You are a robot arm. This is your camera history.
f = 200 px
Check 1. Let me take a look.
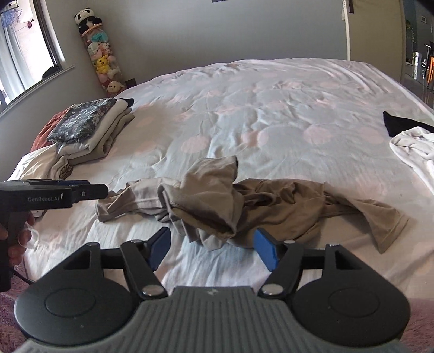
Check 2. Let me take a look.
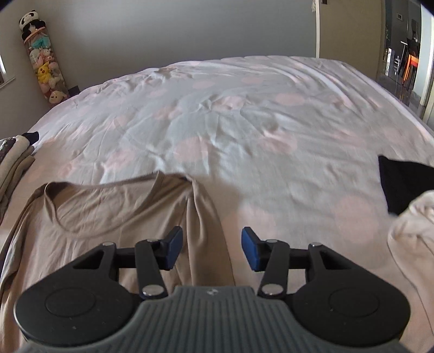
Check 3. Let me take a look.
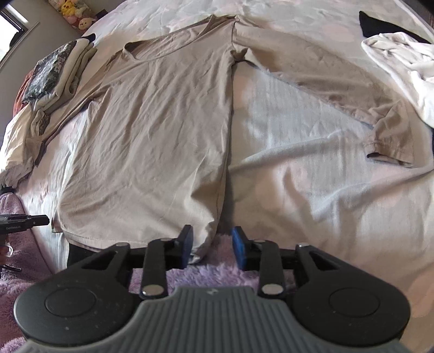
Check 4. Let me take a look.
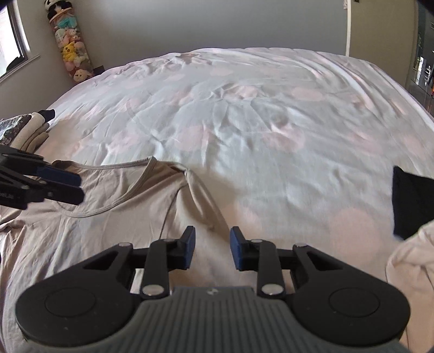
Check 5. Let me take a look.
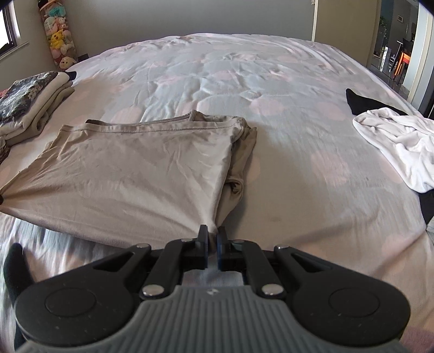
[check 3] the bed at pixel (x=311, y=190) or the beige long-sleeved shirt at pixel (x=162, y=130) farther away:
The beige long-sleeved shirt.
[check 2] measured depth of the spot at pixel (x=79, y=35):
118.5 centimeters.
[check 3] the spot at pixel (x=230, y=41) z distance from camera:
33.9 centimeters.
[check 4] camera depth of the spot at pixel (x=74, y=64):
143.9 centimeters.
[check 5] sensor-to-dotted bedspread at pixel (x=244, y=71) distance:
50.7 centimeters.
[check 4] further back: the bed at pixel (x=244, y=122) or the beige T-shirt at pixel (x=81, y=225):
The bed.
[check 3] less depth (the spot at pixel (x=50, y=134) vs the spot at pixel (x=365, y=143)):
The spot at pixel (x=365, y=143).
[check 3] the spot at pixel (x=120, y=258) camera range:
7.4 centimeters.
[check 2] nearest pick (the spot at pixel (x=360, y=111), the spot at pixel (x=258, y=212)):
The spot at pixel (x=258, y=212).
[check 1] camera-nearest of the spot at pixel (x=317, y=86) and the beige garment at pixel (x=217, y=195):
The beige garment at pixel (x=217, y=195).
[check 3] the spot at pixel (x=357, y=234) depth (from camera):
18.7 centimeters.
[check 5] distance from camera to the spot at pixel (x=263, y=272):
6.6 centimeters.
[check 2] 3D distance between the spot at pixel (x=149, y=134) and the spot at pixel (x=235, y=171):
22.4 centimeters.
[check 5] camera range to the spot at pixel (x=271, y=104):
38.8 centimeters.
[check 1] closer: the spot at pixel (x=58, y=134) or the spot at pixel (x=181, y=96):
The spot at pixel (x=58, y=134).
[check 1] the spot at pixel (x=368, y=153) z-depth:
34.3 centimeters.
